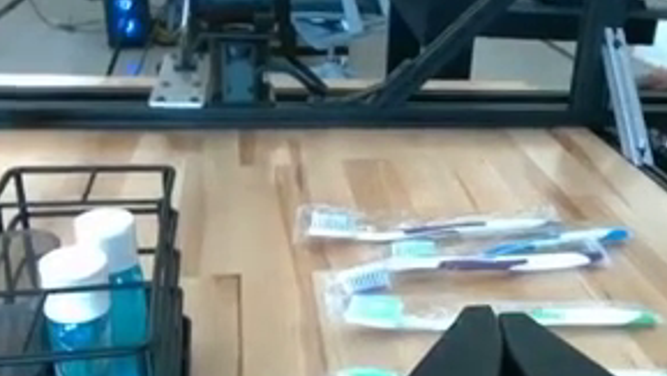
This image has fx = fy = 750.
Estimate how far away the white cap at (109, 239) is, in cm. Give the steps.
True span ≈ 2.0 cm
Opposite edges: (78, 243), (135, 237)
Span in the image = √((135 - 78)² + (243 - 237)²) = 57 px
Depth = focal length · true span / span in the image = 750 · 2.0 / 57 = 26.3 cm
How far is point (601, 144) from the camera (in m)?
0.71
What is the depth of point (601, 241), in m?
0.52
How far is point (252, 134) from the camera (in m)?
0.65
